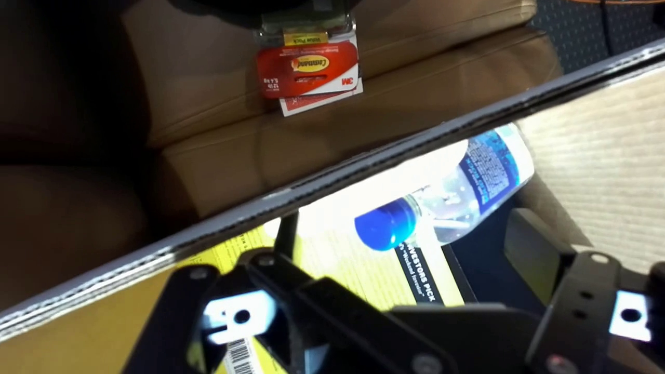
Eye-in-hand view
Operator: Give the 3D distance separating the couch at [395, 119] and pixel [487, 201]. Roughly is fine.
Robot: 8 inches
Operator: Range to the yellow packet at [337, 265]? Roughly is fine.
Robot: 12 inches
Operator: Which of the two, the couch at [395, 119] or the blue cap at [387, 224], is further from the camera?
Robot: the couch
Operator: From the camera's point of view, which is nearer: pixel [552, 74] or the bottle at [457, 202]?
Robot: the bottle at [457, 202]
Operator: What's the z-distance of pixel [487, 201] from the camera? Roughly is fine.
Robot: 9 inches
